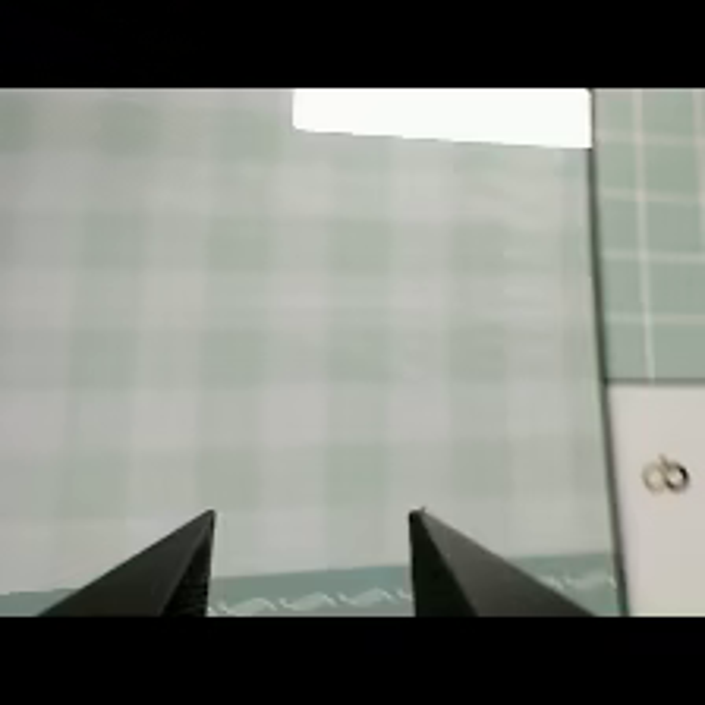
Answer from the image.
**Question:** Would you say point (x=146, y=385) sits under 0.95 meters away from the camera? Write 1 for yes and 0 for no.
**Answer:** 1

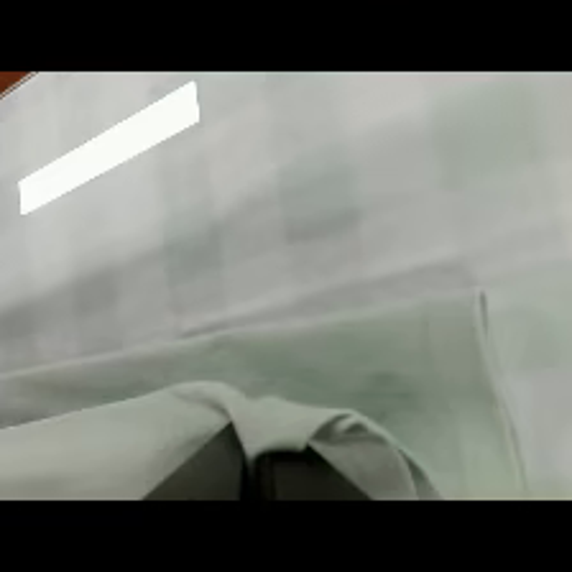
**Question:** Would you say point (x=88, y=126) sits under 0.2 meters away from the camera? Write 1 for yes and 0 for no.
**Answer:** 0

